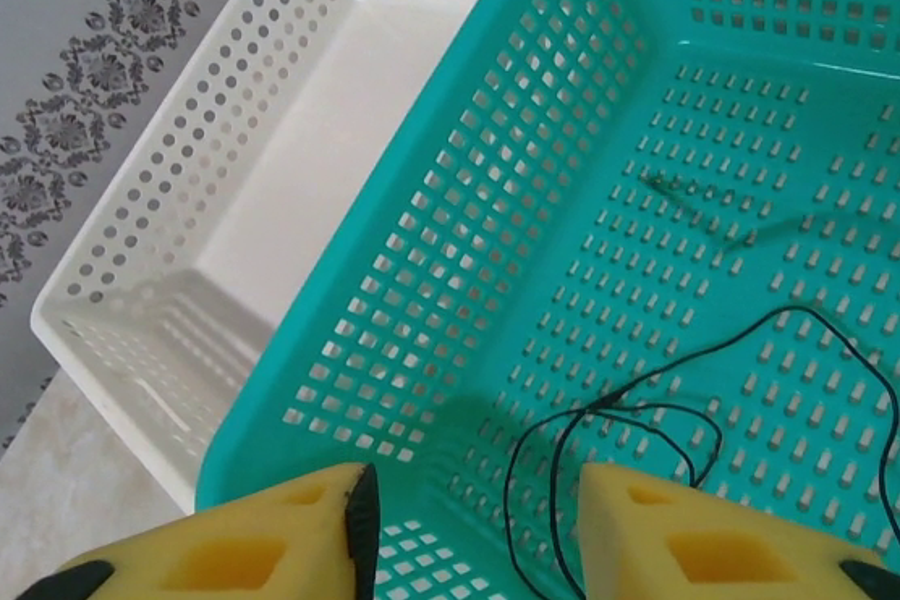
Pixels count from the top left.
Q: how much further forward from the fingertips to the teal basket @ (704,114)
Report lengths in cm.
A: It's 25.0 cm.
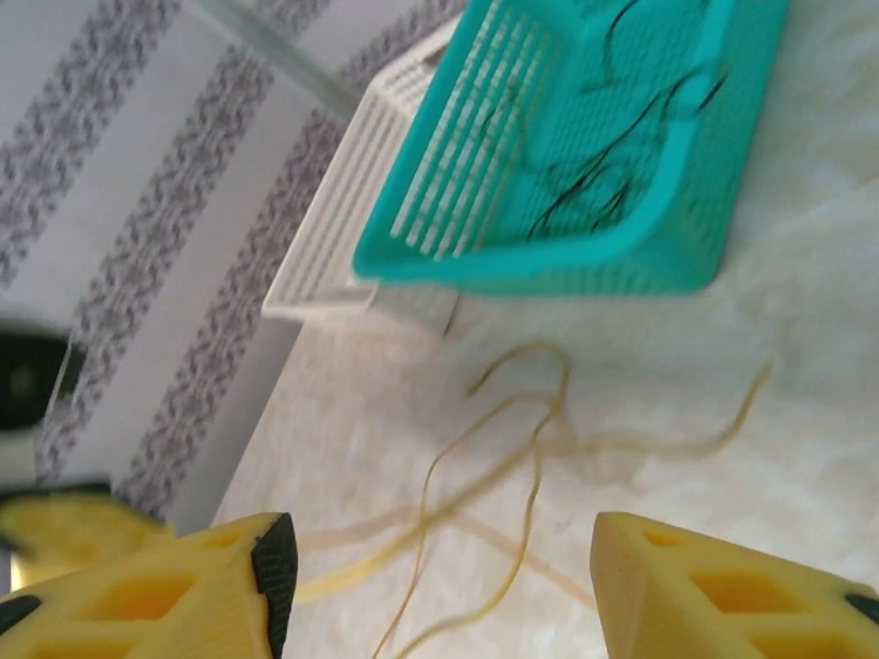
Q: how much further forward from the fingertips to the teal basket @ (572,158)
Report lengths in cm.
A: It's 38.1 cm.
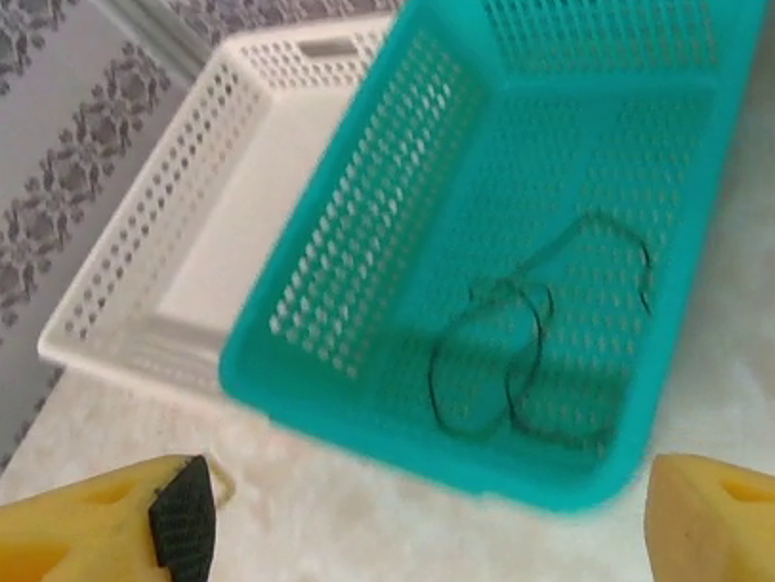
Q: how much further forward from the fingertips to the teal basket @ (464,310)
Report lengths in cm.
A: It's 36.2 cm.
